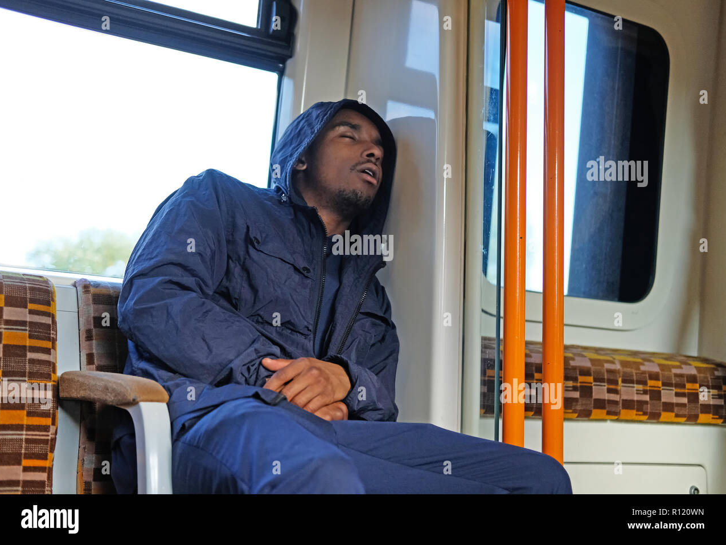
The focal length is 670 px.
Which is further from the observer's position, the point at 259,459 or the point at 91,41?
the point at 91,41

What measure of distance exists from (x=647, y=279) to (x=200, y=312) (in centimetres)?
177

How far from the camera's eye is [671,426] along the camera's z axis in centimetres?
219

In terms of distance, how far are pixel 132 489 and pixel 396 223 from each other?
1.05 meters

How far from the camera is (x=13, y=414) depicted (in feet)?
4.73

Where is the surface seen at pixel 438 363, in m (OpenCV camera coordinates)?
(0.19, 0.24, 1.73)

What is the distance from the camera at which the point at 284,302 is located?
1725 mm

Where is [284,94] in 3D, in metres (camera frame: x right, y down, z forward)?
(-0.29, -0.65, 2.46)

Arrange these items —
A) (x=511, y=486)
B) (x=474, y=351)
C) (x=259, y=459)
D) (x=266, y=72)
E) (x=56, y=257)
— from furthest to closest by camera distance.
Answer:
(x=266, y=72)
(x=56, y=257)
(x=474, y=351)
(x=511, y=486)
(x=259, y=459)

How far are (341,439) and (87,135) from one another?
4.54 ft

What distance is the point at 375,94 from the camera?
2256mm

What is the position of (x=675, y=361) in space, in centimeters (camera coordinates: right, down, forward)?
(102, 29, 218)

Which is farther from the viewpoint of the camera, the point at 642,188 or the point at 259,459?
the point at 642,188

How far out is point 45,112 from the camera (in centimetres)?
213

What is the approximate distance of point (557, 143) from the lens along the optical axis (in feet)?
4.78

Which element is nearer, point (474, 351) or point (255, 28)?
point (474, 351)

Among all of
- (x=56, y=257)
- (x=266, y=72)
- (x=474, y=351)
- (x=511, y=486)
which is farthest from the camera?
(x=266, y=72)

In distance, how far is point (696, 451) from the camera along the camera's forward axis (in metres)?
2.22

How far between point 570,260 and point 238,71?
4.60ft

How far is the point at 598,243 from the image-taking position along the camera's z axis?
100 inches

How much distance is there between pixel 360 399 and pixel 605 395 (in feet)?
2.82

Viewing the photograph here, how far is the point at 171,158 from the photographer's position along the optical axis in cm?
230

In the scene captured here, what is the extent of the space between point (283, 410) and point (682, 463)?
154 cm
